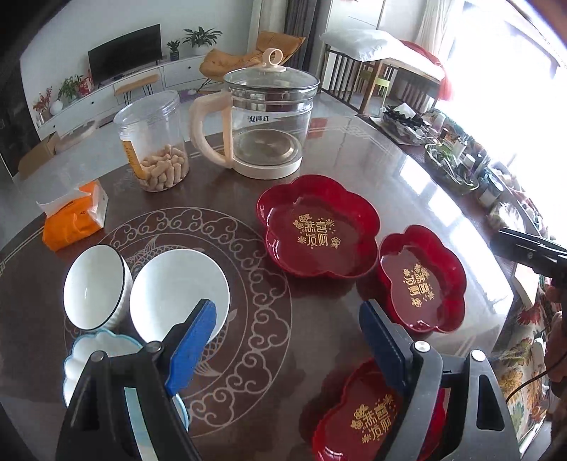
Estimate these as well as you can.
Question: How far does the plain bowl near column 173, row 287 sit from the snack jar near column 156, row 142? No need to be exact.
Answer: 22 centimetres.

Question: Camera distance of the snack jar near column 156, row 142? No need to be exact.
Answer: 26 centimetres.

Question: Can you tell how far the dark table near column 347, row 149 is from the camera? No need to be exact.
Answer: 46 centimetres.

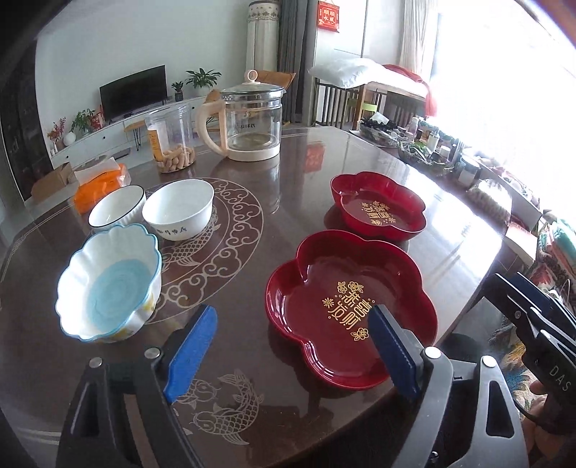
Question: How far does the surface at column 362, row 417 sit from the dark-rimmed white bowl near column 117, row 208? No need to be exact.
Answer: 45 centimetres.

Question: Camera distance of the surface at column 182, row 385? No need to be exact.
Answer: 7 centimetres.

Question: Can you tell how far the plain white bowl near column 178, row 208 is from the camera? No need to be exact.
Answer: 31 centimetres.

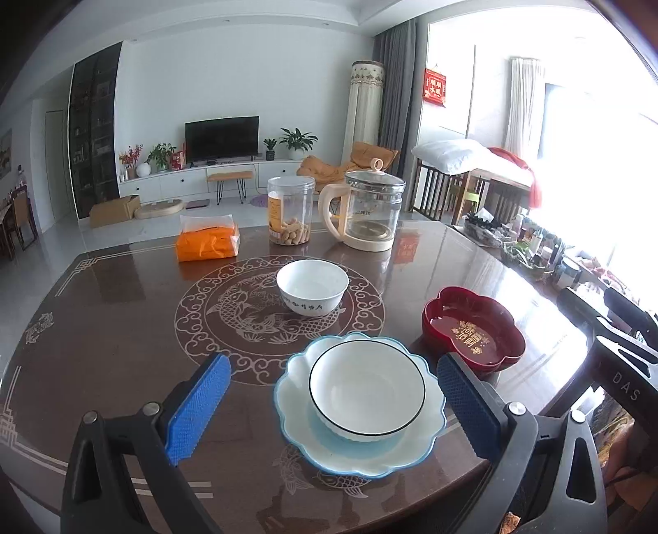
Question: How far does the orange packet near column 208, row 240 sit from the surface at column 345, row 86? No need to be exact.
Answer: 292 centimetres.

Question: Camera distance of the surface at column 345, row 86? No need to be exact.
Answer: 234 centimetres.

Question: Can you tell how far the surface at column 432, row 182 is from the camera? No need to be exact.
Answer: 219 centimetres.

